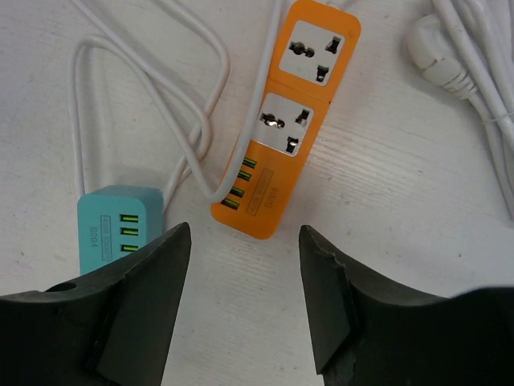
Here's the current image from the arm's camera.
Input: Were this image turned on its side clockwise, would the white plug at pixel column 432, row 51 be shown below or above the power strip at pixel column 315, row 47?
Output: Below.
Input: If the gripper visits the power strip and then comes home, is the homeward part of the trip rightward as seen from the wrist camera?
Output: No.
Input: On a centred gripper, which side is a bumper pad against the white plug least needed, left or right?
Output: Left.
